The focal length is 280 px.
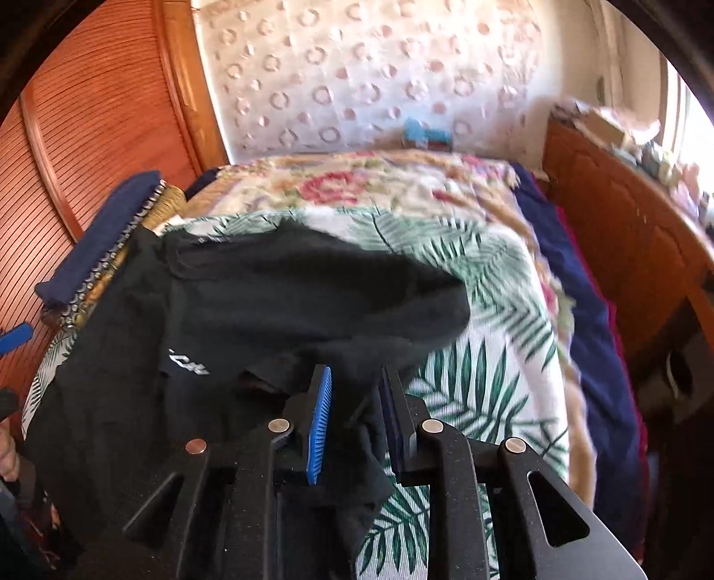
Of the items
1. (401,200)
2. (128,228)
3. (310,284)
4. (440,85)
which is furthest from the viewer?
(440,85)

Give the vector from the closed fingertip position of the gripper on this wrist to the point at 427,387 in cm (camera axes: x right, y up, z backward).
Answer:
(4.7, -1.8, -4.4)

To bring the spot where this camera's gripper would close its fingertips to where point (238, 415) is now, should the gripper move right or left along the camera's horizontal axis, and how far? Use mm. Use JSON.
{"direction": "left", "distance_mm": 80}

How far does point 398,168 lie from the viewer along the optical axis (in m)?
1.000

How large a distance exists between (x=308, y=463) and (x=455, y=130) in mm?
1992

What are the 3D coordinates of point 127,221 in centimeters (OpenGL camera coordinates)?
(-33.1, 12.0, -28.9)

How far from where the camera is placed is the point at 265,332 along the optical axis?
21.8 centimetres

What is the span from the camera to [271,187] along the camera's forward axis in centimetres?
100.9

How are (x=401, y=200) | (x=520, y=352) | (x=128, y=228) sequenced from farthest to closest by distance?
(x=401, y=200) > (x=128, y=228) > (x=520, y=352)

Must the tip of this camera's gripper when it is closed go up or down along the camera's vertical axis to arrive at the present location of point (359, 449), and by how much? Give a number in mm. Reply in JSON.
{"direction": "down", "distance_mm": 44}

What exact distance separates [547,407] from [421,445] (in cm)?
14.1

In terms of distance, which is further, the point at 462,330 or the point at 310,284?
the point at 310,284

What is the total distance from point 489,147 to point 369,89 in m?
0.898

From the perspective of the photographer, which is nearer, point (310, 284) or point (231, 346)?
point (231, 346)

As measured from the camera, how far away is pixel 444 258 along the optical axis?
10.05 inches

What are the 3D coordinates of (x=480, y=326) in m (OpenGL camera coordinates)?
(0.099, -0.018, -0.200)

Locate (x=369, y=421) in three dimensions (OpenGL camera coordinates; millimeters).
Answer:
(8, -63, -139)

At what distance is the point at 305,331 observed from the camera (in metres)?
0.211

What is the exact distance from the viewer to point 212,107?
1.528 m

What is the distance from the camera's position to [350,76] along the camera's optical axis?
134.6 centimetres

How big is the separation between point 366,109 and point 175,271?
1790 millimetres

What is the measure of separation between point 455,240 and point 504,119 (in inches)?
70.98

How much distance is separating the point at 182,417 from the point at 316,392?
0.142 m

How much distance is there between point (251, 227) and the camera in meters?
0.335

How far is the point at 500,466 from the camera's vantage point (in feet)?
0.199

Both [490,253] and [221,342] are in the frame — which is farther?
[490,253]

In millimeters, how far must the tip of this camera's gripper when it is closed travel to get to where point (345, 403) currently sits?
21
